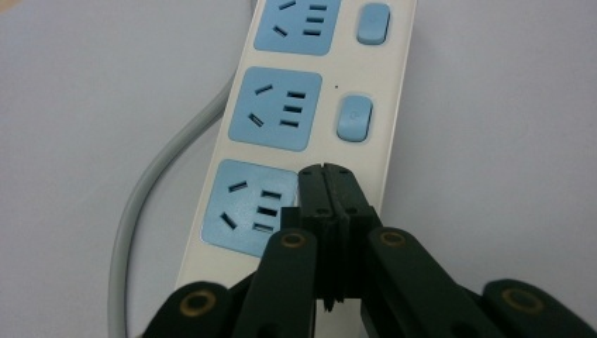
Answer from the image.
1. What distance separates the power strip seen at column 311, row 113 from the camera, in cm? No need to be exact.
12 cm
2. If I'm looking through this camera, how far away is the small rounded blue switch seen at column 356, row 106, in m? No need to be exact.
0.12 m
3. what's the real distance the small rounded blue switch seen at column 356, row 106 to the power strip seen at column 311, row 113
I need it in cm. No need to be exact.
2 cm
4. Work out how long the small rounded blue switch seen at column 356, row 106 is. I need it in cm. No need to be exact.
2 cm
